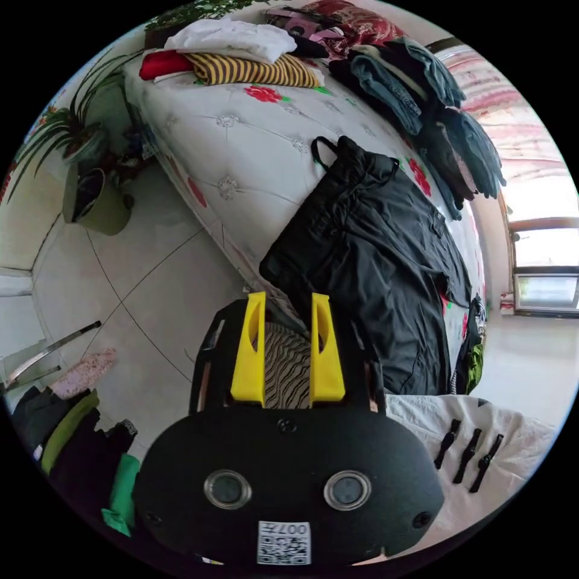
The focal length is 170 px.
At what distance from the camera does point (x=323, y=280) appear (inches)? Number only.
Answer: 9.4
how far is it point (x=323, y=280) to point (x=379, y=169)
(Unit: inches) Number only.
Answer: 11.3
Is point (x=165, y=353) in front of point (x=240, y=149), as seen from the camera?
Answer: no
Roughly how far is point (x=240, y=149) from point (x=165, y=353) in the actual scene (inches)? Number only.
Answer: 42.6
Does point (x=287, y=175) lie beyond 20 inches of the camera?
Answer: no
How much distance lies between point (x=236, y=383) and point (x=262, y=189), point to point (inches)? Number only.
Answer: 9.2
